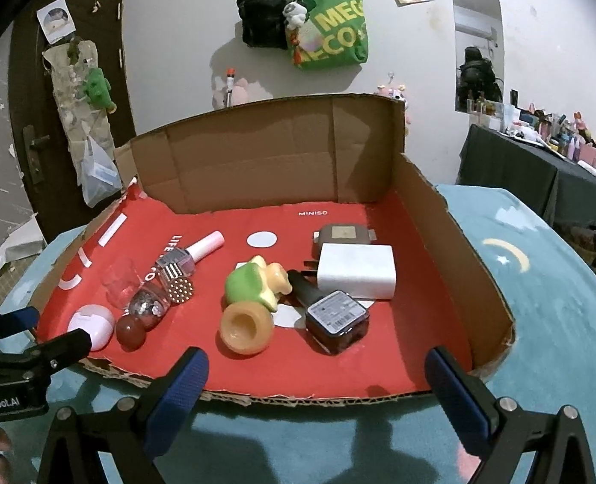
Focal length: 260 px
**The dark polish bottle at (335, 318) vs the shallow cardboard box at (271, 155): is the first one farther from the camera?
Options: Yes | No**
No

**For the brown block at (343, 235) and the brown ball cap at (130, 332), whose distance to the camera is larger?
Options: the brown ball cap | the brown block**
the brown block

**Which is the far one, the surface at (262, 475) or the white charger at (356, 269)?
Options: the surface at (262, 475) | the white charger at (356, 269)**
the white charger at (356, 269)

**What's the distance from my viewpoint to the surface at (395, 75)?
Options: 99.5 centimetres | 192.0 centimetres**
99.5 centimetres

